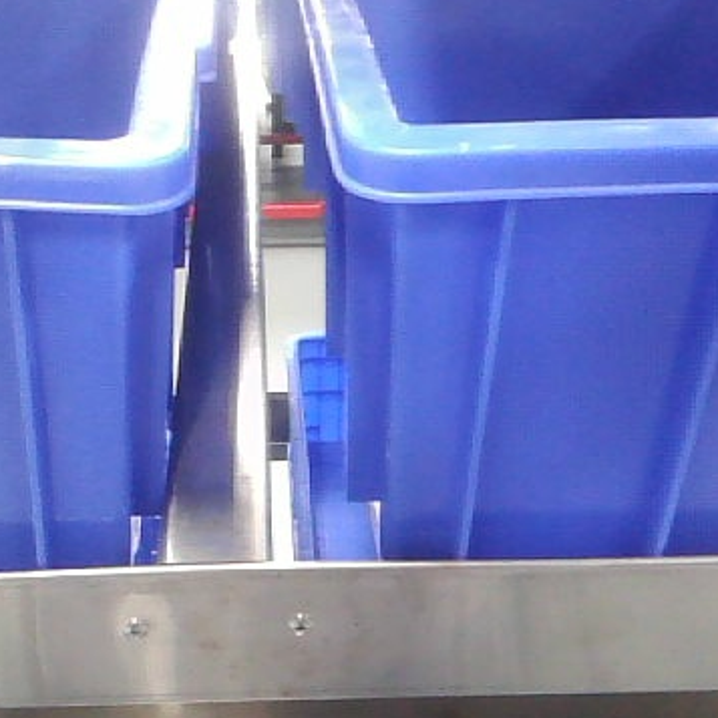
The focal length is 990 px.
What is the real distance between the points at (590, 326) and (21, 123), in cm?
40.3
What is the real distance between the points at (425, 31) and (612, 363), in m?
0.45
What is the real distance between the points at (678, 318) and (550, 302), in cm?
4.1
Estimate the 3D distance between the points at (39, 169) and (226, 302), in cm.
24.0
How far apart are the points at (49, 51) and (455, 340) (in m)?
0.37
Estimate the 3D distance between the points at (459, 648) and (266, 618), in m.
0.07
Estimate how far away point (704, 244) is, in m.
0.28
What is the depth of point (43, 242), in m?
0.28
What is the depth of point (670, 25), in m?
0.70
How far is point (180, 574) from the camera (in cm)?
33.4
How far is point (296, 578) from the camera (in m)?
0.33
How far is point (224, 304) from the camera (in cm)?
48.8
